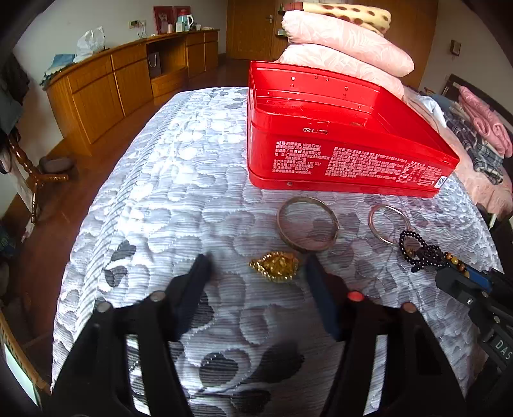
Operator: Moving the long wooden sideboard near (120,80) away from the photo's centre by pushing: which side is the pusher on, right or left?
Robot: right
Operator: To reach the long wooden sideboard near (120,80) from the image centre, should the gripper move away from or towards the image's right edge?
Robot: away from
